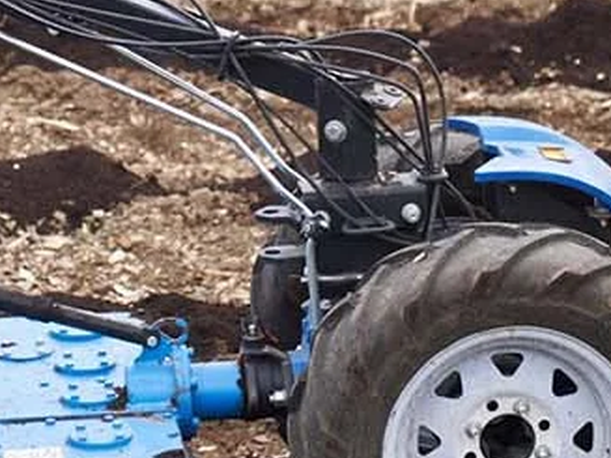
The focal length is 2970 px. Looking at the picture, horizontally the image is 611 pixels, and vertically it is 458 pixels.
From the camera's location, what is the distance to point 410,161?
450cm

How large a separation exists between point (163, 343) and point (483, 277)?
605 mm

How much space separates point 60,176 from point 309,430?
2.57m

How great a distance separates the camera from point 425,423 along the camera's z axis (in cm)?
438

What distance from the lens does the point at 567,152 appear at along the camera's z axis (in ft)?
15.7

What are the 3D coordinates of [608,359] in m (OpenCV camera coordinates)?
(0.43, 0.19, 4.31)

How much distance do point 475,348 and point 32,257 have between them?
2.17 m

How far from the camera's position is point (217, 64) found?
14.2 feet

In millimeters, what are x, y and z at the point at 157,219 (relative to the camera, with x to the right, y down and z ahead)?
(-326, -21, 6560)

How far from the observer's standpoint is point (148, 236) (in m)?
6.47

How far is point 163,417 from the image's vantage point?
4532 millimetres

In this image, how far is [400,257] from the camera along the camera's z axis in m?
4.35

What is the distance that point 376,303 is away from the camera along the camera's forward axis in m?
4.27

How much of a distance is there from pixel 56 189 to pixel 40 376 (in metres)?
2.02

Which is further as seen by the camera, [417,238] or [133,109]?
[133,109]

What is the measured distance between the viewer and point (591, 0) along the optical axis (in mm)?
8091

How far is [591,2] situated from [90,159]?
70.9 inches

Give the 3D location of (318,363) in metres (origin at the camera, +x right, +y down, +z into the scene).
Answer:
(0.02, 0.19, 4.29)

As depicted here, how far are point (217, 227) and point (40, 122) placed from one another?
0.93 m
